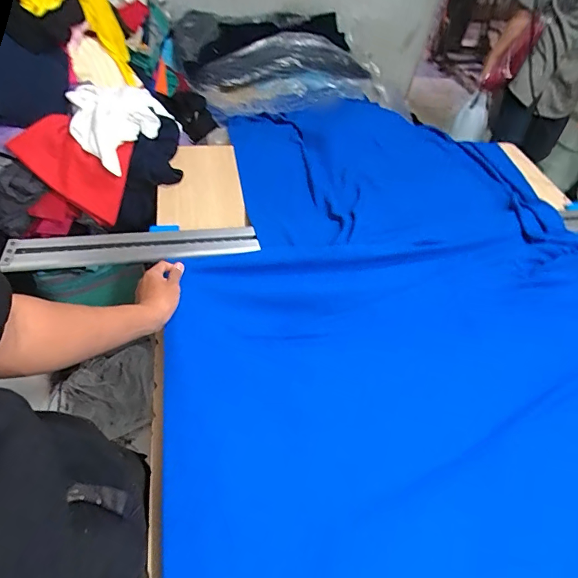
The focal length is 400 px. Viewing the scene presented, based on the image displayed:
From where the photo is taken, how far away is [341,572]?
0.60 metres

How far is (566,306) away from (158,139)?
3.605ft

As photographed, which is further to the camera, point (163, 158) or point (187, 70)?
point (187, 70)

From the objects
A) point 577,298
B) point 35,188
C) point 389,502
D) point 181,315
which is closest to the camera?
point 389,502

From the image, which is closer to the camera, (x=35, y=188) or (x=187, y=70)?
(x=35, y=188)

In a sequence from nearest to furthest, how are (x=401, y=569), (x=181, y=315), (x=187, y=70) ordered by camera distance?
(x=401, y=569) < (x=181, y=315) < (x=187, y=70)

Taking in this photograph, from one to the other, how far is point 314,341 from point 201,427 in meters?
0.26

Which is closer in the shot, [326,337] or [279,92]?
[326,337]

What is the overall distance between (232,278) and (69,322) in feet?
1.19

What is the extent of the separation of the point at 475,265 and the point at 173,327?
0.68 m

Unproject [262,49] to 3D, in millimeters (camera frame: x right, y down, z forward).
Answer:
(-155, -1387, 2323)

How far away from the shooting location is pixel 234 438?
704 millimetres

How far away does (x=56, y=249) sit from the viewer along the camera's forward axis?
2.832 ft

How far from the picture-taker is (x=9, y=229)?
1035mm

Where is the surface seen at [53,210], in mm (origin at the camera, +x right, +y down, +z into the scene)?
(-607, -202, 1034)

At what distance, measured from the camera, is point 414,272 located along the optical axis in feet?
2.95

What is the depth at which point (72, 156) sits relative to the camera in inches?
39.98

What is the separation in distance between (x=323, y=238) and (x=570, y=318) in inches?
22.00

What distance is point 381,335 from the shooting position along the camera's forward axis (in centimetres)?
79.2

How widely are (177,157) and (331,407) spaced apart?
795 mm

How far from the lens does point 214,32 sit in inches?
94.79

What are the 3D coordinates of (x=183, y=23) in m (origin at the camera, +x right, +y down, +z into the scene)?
(-0.640, -1.606, 2.430)

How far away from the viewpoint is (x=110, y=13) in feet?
4.45
